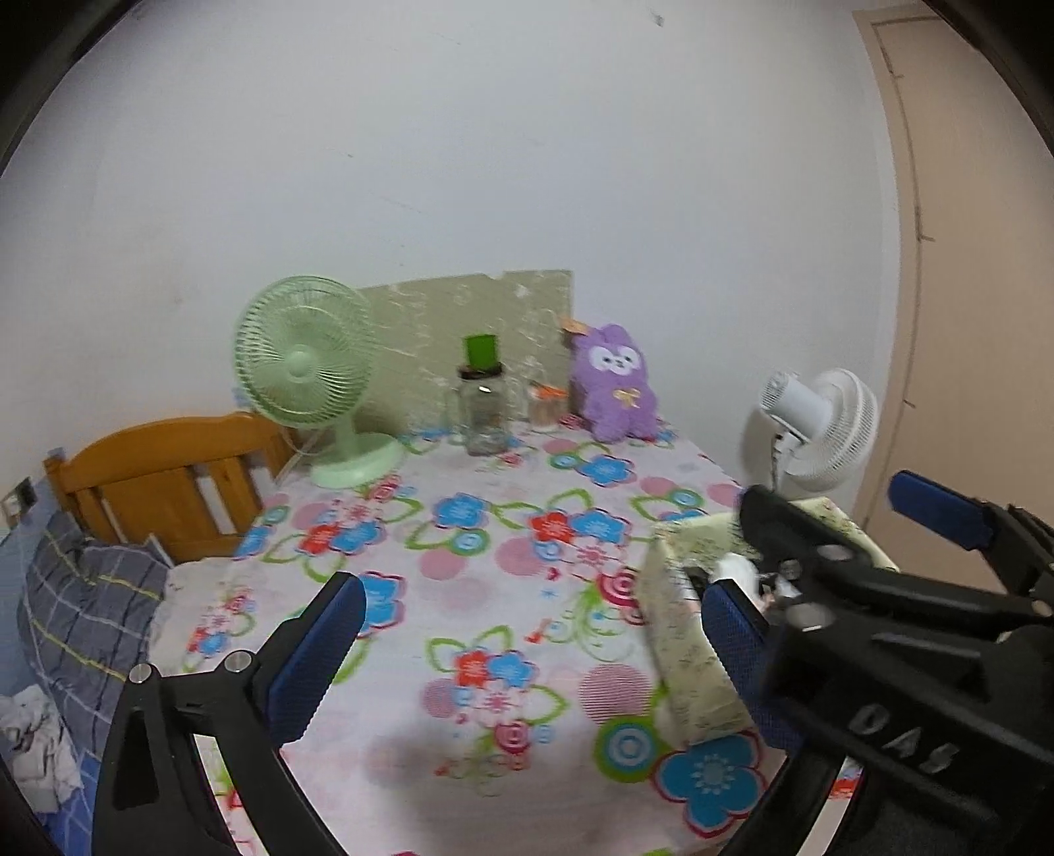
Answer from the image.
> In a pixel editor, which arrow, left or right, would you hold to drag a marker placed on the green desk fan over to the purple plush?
Right.
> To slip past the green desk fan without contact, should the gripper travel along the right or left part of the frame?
Right.
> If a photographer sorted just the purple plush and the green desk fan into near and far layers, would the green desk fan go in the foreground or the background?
The foreground.
